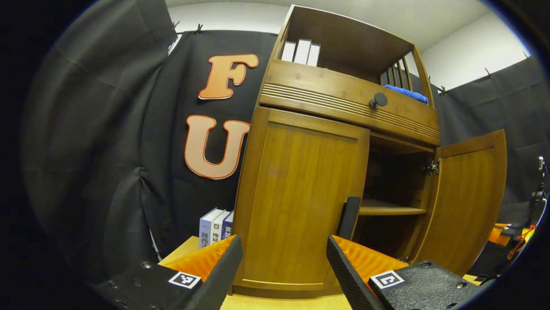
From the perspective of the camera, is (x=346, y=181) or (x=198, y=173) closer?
(x=346, y=181)

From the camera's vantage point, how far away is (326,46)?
69.1 cm

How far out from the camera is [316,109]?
37.9cm

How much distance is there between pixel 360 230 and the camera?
0.71m

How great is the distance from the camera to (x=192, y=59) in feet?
2.62

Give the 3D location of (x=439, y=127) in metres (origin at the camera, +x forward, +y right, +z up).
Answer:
(0.380, 0.512, 0.093)

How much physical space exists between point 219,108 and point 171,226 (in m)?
0.74

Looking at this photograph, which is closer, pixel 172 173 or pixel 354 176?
pixel 354 176

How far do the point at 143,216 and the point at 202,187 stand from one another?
0.38m

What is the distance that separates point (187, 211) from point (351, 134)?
817 millimetres

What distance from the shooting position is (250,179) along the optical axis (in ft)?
1.16

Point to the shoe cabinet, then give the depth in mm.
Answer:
[345, 97], 387 mm

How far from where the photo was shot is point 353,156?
376mm

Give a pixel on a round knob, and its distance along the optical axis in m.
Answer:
(378,99), 0.349 m

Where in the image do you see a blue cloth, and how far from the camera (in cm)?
(407, 93), 42.1 cm

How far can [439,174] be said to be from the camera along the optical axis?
1.159 ft

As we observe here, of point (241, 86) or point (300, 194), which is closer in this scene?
point (300, 194)

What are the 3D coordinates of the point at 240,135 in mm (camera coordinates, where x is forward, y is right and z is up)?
(770, -153, 94)

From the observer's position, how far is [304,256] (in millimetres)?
355

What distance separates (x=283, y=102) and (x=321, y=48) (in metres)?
0.60
